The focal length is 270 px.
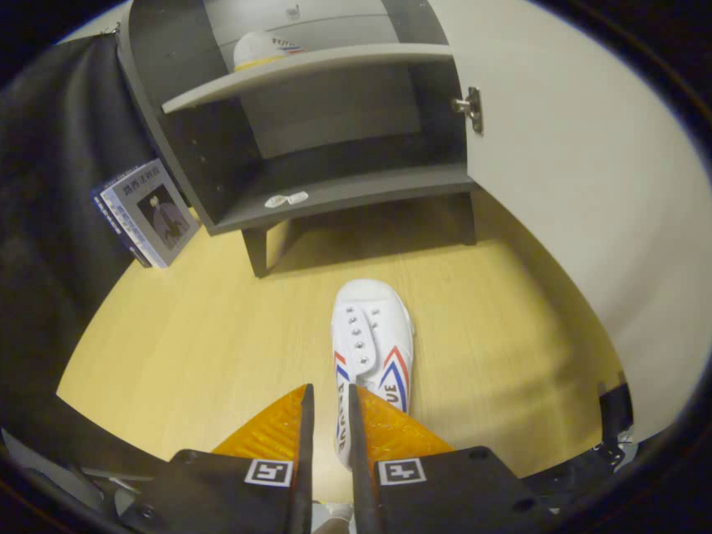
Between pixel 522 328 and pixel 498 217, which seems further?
pixel 498 217

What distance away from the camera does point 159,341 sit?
332 mm

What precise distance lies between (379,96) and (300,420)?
0.62 meters

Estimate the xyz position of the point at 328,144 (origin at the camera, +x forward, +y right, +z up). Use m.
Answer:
(0.543, -0.055, 0.312)

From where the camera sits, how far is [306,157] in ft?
1.59

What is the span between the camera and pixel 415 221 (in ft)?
1.48

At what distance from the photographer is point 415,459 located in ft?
0.21

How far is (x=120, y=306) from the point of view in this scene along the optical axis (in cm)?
42.9

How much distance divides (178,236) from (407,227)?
20.34 inches

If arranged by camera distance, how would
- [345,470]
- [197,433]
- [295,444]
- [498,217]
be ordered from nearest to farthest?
[295,444] < [345,470] < [197,433] < [498,217]

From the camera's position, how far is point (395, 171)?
0.35m

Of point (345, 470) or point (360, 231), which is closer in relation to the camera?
point (345, 470)

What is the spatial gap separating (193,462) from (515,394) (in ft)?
0.92

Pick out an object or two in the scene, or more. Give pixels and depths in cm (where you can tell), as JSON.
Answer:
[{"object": "shoe cabinet", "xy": [187, 151], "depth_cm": 26.2}, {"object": "white canvas shoe", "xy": [372, 338], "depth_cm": 24.2}, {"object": "wooden floor", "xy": [195, 346], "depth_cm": 31.8}, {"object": "cabinet door", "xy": [569, 188]}]

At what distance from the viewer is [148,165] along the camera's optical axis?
43.1 cm

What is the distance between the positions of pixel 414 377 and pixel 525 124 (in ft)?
0.95

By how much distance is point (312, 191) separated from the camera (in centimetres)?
33.7

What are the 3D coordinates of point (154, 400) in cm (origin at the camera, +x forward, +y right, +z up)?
(25.3, -27.6, -20.9)
